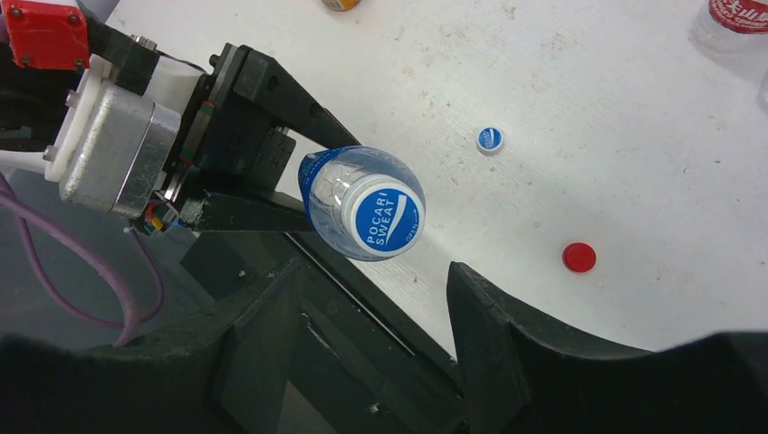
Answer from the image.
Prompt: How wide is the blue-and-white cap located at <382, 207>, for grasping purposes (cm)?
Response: approximately 3.3 cm

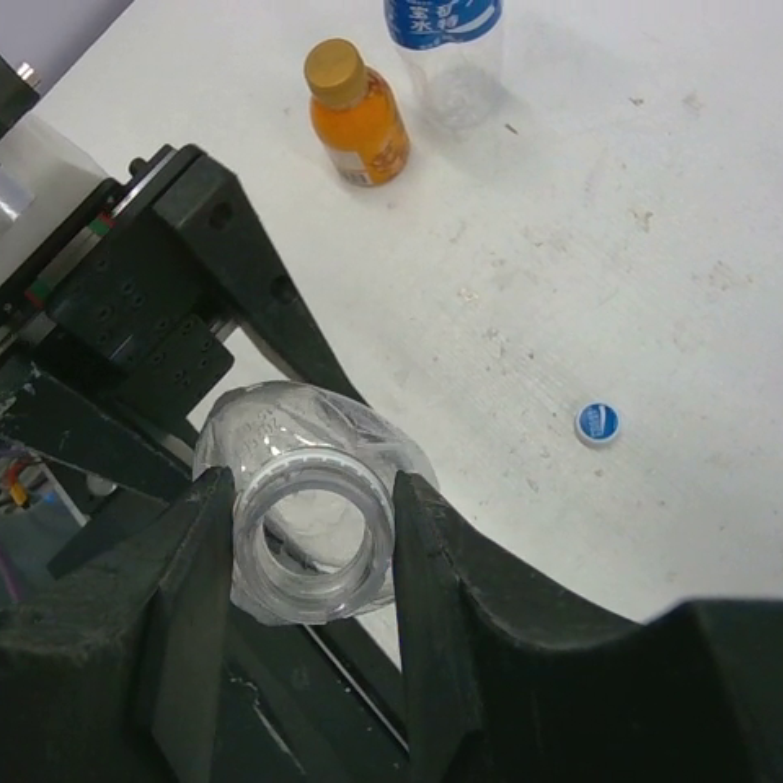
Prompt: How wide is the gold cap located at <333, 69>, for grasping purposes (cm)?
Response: approximately 4.0 cm

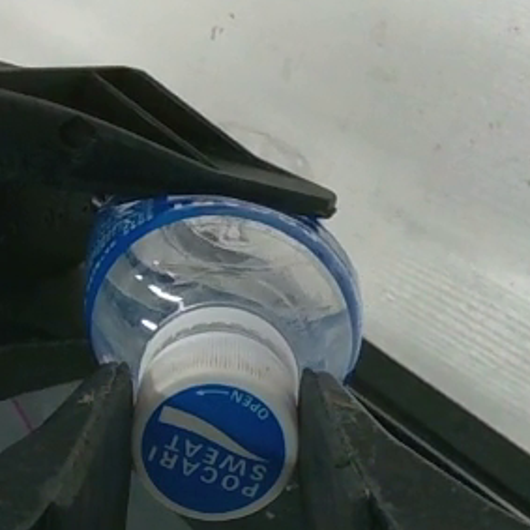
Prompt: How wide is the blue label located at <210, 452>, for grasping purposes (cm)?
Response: approximately 2.3 cm

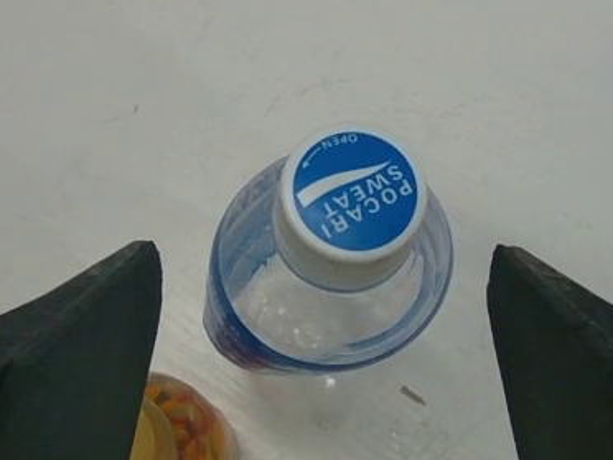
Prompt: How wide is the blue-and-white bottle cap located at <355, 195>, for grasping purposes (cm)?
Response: approximately 2.8 cm

